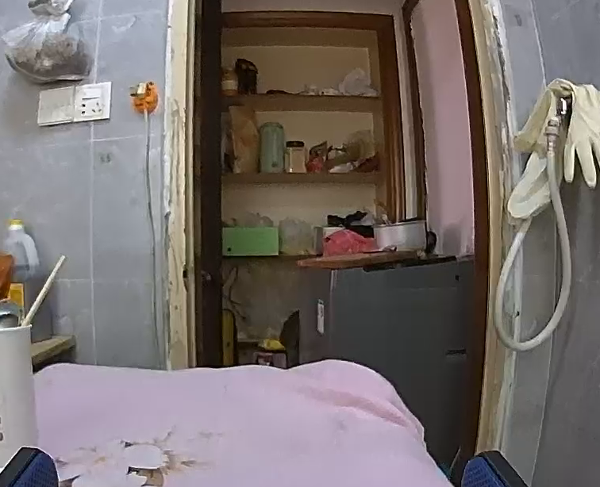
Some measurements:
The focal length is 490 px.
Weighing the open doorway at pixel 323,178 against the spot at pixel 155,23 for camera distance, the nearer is the spot at pixel 155,23.
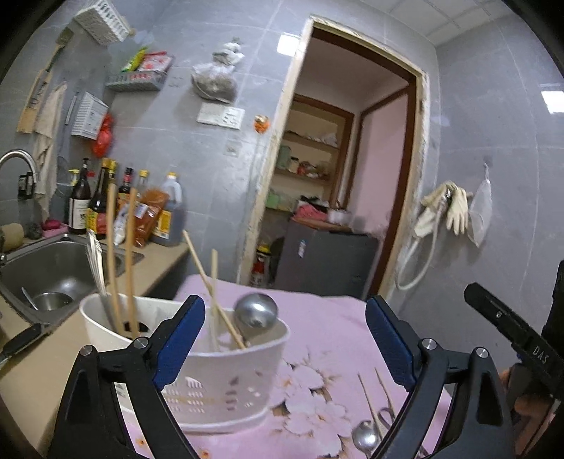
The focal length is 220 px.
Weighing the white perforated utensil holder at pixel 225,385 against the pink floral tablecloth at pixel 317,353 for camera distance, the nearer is the white perforated utensil holder.
